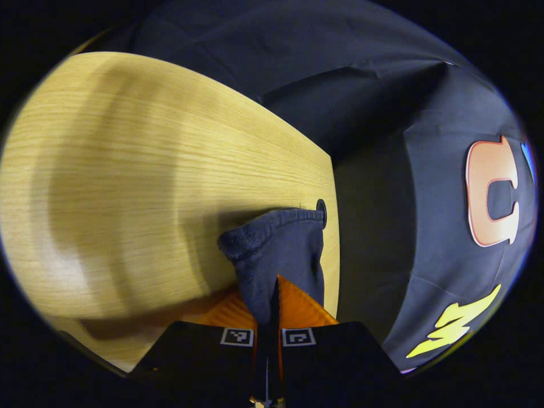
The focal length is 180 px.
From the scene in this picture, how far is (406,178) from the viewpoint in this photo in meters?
0.306

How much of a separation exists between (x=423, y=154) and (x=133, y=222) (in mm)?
474

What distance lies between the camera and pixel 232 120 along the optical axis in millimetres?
174

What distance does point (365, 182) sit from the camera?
37.1cm

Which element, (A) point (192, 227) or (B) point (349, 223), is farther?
(B) point (349, 223)

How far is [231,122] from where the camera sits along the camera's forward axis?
17.2 centimetres

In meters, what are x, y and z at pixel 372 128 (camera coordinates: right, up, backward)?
(0.231, 0.199, -0.335)

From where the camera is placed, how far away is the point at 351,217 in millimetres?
406

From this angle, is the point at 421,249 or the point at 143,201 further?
the point at 421,249

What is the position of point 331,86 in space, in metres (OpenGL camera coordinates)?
(0.150, 0.341, -0.348)

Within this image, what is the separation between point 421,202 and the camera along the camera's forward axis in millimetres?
289

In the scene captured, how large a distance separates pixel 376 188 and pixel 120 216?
432 mm

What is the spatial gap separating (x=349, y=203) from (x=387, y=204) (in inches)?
3.79

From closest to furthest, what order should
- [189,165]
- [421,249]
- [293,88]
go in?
[189,165]
[421,249]
[293,88]

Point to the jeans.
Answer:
(277, 249)

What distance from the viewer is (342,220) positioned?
421mm

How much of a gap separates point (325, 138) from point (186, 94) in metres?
0.377

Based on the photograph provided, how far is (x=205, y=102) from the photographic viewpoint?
14.3cm
